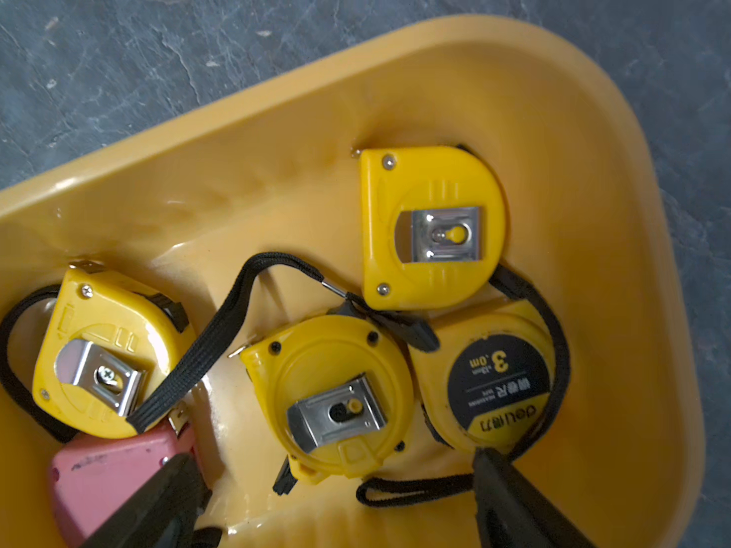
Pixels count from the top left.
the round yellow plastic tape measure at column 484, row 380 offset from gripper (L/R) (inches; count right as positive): 2
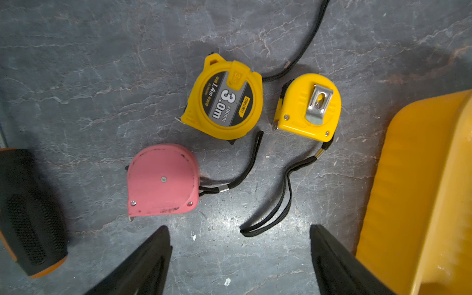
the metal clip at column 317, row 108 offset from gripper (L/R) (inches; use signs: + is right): 3
